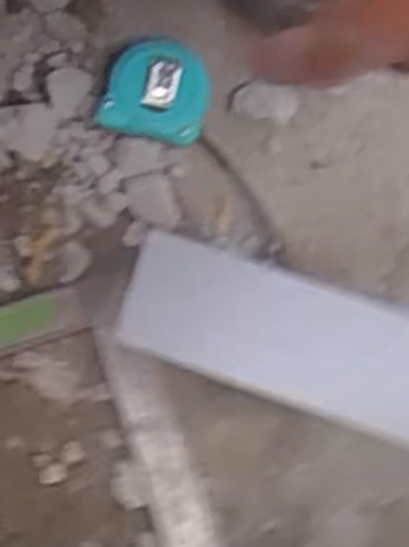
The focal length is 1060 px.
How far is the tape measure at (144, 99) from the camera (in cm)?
67.7
